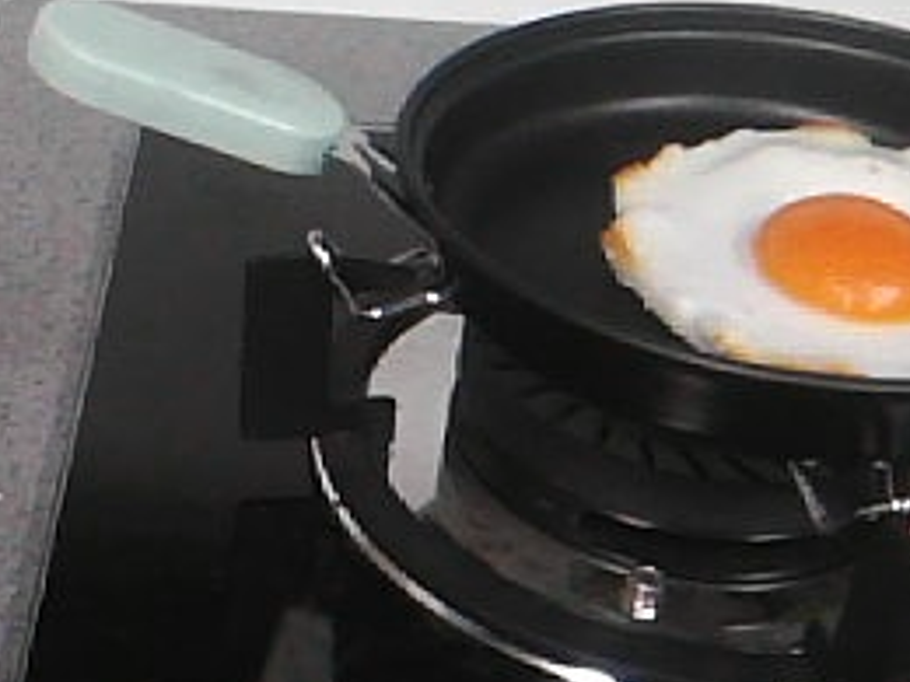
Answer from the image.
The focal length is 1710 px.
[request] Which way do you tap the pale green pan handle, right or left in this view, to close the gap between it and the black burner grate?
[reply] Right.
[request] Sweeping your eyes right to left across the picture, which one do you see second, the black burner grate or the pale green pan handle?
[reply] The pale green pan handle.
